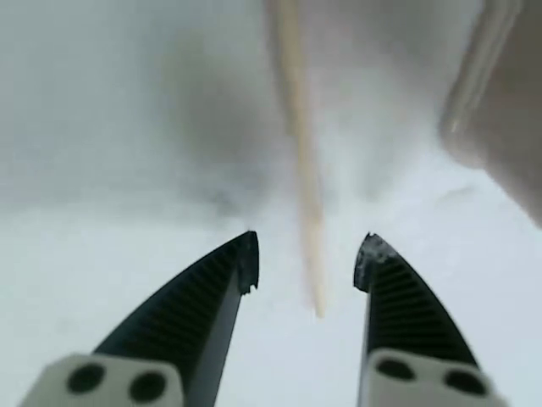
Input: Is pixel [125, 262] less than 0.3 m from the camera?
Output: yes
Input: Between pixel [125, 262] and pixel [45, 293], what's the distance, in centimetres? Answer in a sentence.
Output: Measured point to point, pixel [125, 262] and pixel [45, 293] are 3.7 cm apart.
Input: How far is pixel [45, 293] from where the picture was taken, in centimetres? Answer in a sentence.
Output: The depth of pixel [45, 293] is 15.8 cm.
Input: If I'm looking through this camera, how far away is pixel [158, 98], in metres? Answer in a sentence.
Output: Pixel [158, 98] appears at a camera distance of 0.121 m.
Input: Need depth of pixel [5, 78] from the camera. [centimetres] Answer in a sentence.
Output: Along the camera's viewing axis, pixel [5, 78] is 11.2 cm out.
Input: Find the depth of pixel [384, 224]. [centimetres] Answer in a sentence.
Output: Pixel [384, 224] sits 16.3 cm from the camera.
